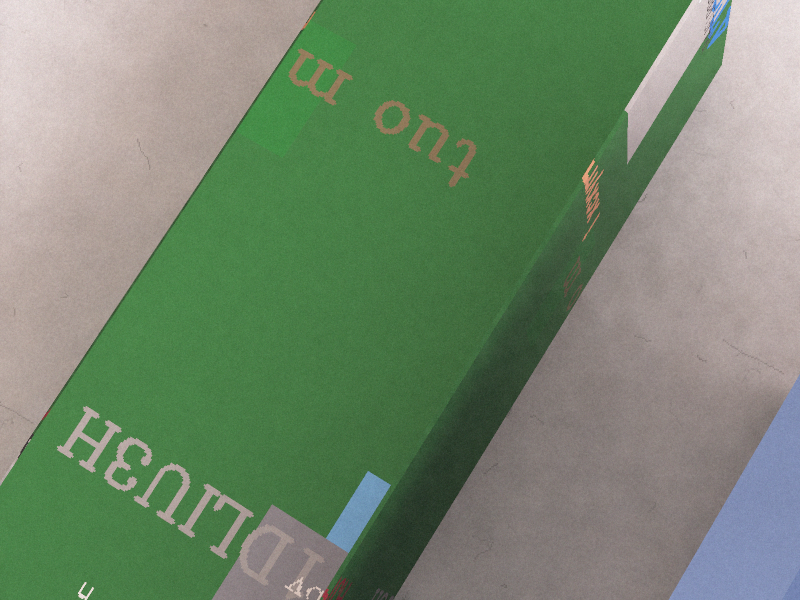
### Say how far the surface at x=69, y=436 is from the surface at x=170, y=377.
2.2 cm

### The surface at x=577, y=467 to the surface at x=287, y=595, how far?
9.3 cm

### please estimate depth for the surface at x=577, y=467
35.0 cm

